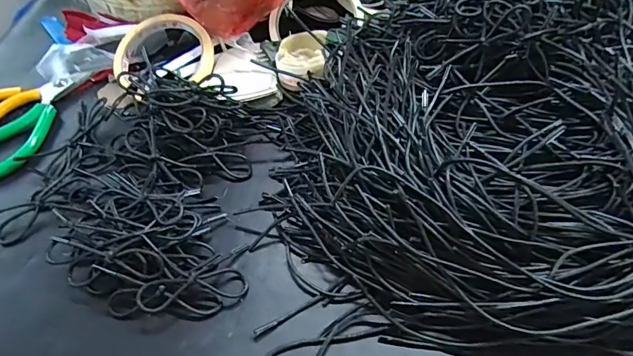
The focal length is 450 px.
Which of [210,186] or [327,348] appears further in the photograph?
[210,186]

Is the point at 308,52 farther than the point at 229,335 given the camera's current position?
Yes

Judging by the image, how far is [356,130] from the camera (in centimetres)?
33.1

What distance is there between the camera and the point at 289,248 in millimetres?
320

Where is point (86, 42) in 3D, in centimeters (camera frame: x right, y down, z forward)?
(-22.4, -13.2, 43.6)

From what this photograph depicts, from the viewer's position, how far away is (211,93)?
37.0 cm

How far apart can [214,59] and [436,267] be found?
0.927ft

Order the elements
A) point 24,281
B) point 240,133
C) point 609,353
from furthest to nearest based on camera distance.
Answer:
point 240,133 > point 24,281 > point 609,353

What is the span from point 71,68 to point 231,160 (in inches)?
7.57

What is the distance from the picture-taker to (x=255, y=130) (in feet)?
1.27

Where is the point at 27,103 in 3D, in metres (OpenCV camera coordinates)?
(-0.267, -0.069, 0.413)

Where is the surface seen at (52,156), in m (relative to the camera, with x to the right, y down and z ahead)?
(-0.223, -0.018, 0.380)

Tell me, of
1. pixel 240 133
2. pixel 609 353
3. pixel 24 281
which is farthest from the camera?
pixel 240 133

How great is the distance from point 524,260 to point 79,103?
15.57 inches

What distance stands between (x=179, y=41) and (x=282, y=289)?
275 millimetres

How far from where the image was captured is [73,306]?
300mm

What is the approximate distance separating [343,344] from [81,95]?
1.088ft

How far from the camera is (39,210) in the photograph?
0.34 meters

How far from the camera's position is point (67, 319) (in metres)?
0.30

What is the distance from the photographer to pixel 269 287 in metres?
0.30

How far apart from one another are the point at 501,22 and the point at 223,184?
0.24m

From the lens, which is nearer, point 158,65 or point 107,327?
point 107,327

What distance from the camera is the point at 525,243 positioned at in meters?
0.28
